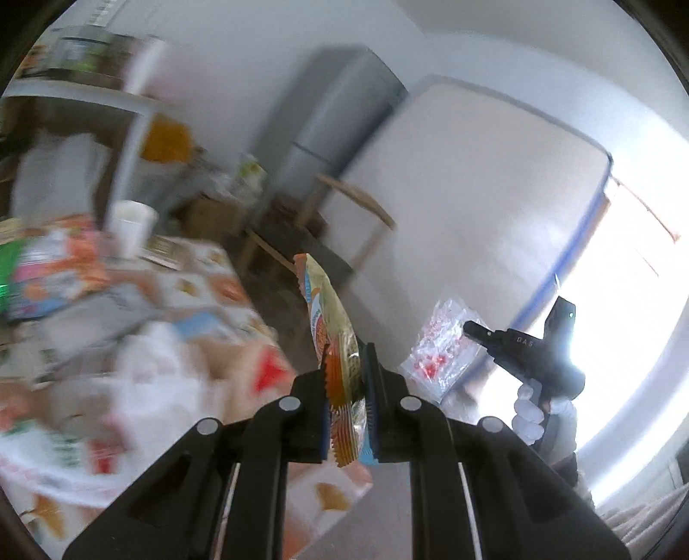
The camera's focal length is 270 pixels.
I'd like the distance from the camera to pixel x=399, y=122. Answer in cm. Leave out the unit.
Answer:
156
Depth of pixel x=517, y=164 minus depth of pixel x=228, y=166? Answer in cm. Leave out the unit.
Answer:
-78
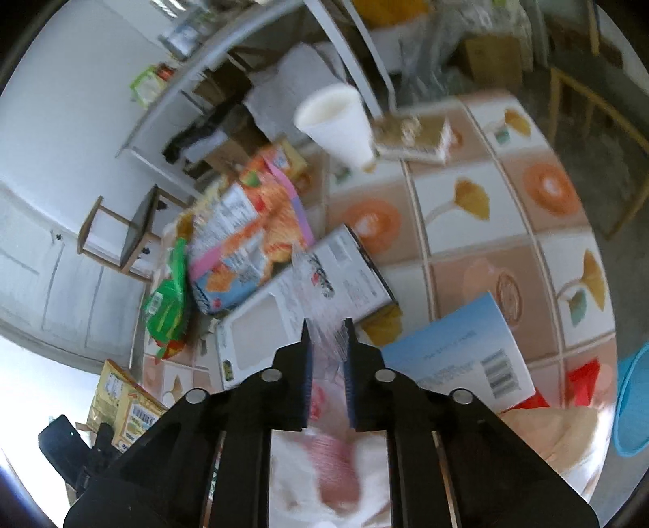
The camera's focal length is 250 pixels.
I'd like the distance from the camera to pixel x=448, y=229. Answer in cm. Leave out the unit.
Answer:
20
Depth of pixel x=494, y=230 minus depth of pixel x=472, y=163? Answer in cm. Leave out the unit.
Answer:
-3
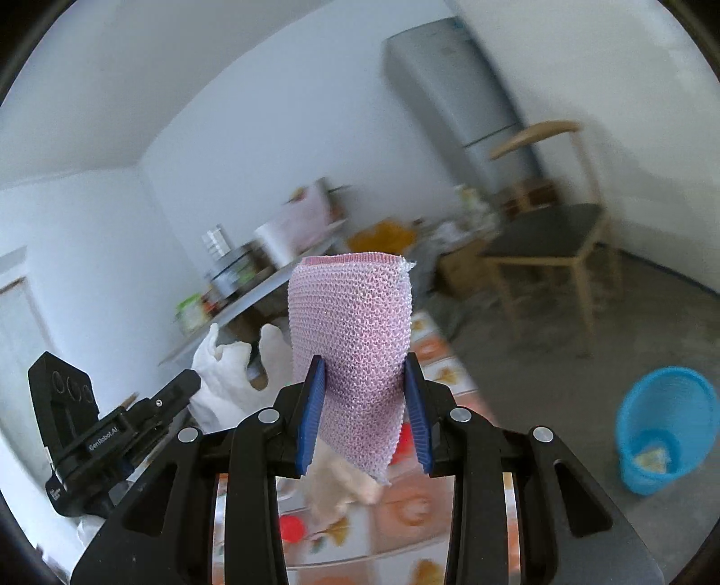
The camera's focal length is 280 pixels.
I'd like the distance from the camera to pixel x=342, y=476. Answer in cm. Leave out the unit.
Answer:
28
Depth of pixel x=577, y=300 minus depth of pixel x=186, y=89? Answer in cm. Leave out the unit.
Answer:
-79
